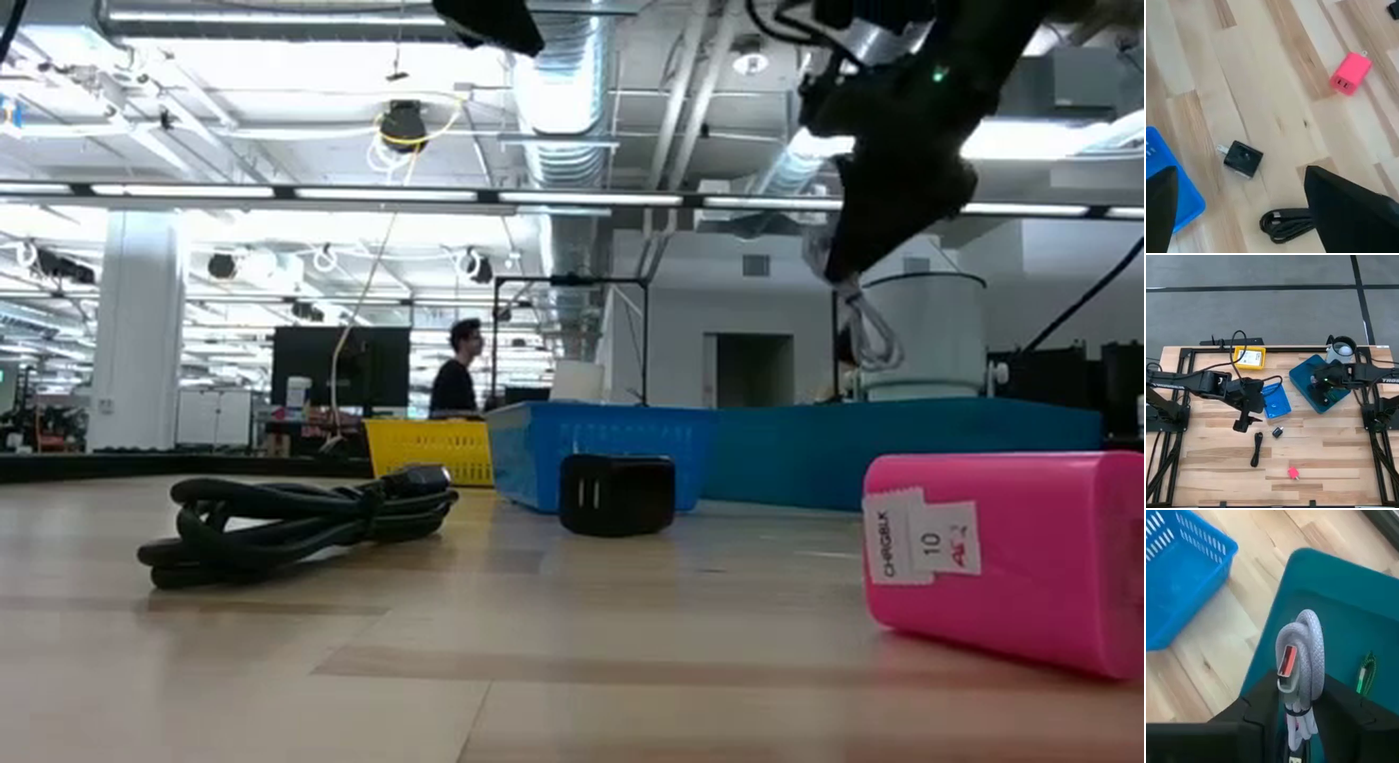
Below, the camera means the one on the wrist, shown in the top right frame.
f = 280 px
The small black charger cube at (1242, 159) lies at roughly 12.6 in from the camera.
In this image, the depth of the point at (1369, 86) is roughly 15.8 in.
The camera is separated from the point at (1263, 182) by 13.6 in.
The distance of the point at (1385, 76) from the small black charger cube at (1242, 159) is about 9.0 in.
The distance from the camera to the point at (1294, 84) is 15.5 in.
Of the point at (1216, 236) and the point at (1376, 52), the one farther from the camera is the point at (1376, 52).
